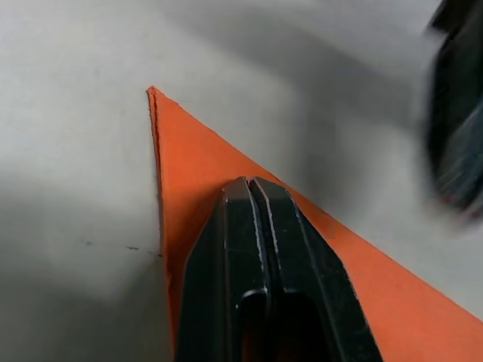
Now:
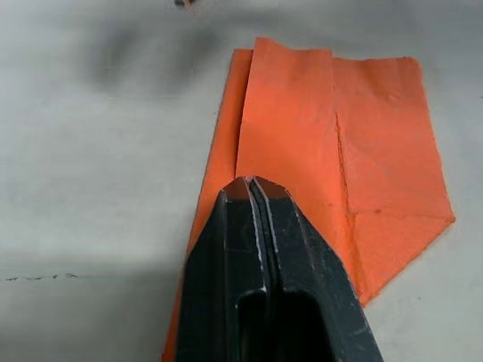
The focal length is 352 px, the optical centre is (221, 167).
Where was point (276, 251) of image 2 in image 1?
on the gripper
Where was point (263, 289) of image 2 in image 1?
on the gripper
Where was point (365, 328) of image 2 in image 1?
on the gripper
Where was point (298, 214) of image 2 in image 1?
on the gripper
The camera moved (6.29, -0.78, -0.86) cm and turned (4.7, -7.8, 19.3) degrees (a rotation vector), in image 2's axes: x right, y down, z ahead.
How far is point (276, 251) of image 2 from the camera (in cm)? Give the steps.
Same point in image 1: it moves with the camera, so can't triangulate
Depth ~ 6.3 cm
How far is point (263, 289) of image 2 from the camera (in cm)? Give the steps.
Same point in image 1: it moves with the camera, so can't triangulate
Depth ~ 5.8 cm
